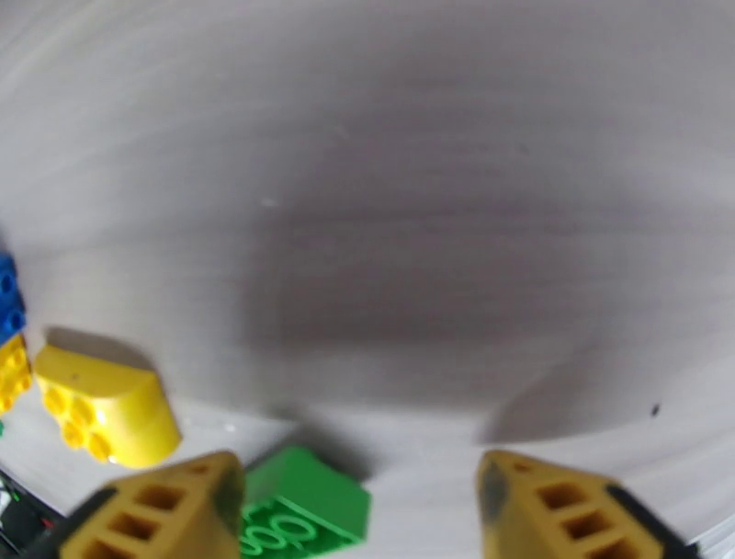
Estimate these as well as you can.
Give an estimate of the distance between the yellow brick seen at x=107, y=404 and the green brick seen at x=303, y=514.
2.5 inches

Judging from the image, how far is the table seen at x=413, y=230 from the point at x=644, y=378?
3.2 inches

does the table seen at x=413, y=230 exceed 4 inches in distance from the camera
no

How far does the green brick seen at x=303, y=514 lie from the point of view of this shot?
3.3 inches

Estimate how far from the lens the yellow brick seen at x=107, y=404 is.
3.5 inches

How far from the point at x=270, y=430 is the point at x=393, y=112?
3.6 inches

